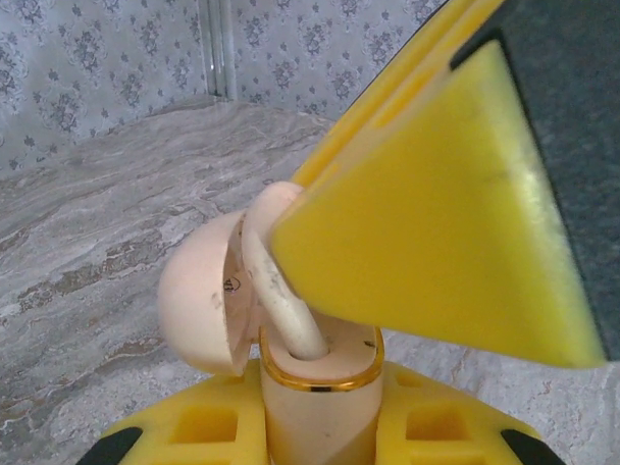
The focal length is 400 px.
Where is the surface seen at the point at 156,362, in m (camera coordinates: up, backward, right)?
(-0.084, -0.257, -0.099)

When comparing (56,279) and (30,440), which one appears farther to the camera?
(56,279)

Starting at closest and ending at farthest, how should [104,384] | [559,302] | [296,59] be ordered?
1. [559,302]
2. [104,384]
3. [296,59]

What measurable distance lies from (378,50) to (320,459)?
668 mm

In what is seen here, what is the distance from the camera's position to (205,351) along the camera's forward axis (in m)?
0.061

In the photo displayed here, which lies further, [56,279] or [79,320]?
[56,279]

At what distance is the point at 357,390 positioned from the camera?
0.061 metres

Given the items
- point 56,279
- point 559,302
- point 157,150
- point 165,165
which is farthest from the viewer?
point 157,150

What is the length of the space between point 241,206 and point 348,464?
364 millimetres

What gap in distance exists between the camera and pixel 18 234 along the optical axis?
0.362 metres

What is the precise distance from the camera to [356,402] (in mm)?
61

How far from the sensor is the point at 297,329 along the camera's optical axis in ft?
0.209

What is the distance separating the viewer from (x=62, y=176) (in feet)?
1.476

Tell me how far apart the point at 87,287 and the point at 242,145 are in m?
0.290

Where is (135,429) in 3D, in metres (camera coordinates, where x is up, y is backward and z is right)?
(-0.031, -0.061, -0.027)

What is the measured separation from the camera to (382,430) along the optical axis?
6.1 cm

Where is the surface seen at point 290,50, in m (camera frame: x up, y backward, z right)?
(0.317, -0.700, -0.034)

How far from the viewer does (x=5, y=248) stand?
1.131 feet

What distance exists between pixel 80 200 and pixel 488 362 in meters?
0.404

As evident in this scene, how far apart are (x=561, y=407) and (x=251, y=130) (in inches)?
19.33

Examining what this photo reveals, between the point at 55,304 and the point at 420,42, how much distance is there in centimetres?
31.6

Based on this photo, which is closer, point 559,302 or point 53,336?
point 559,302

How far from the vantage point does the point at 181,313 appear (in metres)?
0.060
